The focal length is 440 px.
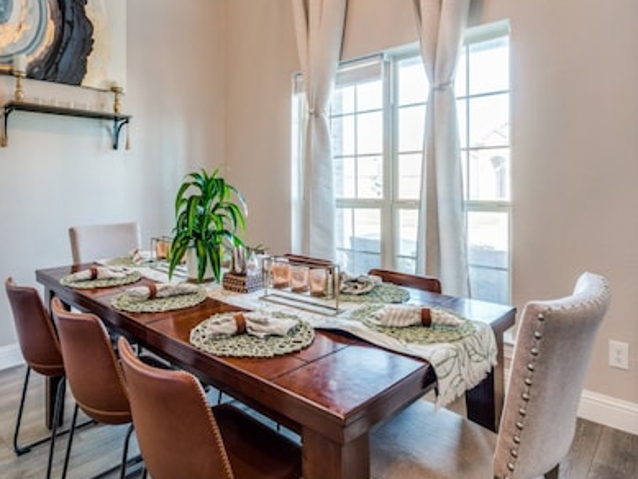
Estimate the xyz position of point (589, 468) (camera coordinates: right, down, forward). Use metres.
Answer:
(1.10, 0.94, 2.16)

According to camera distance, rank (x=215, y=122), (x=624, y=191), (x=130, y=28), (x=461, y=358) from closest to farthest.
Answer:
(x=461, y=358)
(x=624, y=191)
(x=130, y=28)
(x=215, y=122)

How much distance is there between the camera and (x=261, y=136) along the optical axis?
383 cm

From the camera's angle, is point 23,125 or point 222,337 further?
point 23,125

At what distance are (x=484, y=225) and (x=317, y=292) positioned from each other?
4.98 feet

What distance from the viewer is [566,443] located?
1.25 m

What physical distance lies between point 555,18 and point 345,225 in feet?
6.11

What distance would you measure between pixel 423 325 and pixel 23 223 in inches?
106

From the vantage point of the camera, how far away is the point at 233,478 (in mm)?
1104

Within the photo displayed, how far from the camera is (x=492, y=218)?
2831 mm

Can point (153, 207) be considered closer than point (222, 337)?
No

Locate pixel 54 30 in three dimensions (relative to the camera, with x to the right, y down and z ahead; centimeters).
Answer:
(-184, -145, 267)

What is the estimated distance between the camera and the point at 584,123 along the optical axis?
237 centimetres

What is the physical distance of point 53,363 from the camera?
1.77 metres

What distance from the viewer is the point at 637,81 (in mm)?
2226

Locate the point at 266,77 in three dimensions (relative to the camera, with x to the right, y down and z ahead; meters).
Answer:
(-0.48, -1.44, 3.71)

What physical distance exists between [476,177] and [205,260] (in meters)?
1.82

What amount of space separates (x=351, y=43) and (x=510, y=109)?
122 centimetres

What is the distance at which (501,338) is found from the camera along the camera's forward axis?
164 centimetres

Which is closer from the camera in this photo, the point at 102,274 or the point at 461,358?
the point at 461,358

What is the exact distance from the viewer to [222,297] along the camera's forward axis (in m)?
1.78

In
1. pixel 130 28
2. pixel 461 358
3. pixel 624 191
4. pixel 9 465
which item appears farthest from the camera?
pixel 130 28

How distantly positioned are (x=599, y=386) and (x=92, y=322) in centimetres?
245
